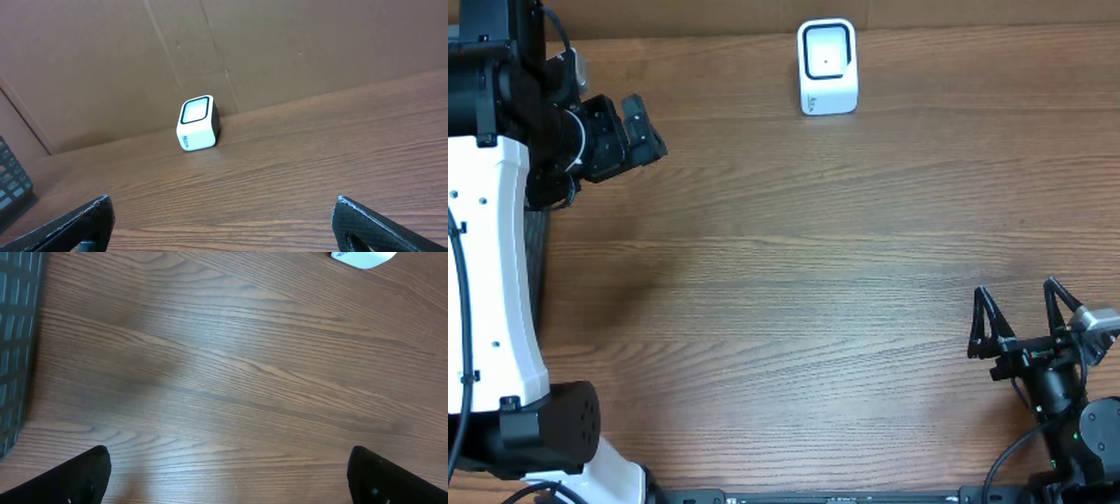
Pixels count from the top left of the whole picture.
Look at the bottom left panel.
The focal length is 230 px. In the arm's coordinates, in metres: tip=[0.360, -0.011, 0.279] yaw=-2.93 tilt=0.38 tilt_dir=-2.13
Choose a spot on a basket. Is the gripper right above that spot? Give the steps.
Basket: pixel (14, 342)
Where the gripper would land: (177, 367)
Gap right in the picture ≈ -0.175 m
Gap up in the picture ≈ 0.042 m
Picture right, in the arm's axes = (cos(yaw), sin(yaw)) = (cos(-2.93), sin(-2.93)) = (-0.978, -0.210)
Picture up, in the arm's axes = (-sin(yaw), cos(yaw)) = (0.210, -0.978)
Move = gap right × picture right + gap up × picture up = -0.175 × (-0.978, -0.210) + 0.042 × (0.210, -0.978) = (0.180, -0.004) m
Target = tip + move = (0.360, -0.011) + (0.180, -0.004) = (0.540, -0.015) m
Length of the move = √(0.180² + (-0.004)²) = 0.180 m
Lined up (within 0.02 m)? 0.180 ≥ 0.02, so no
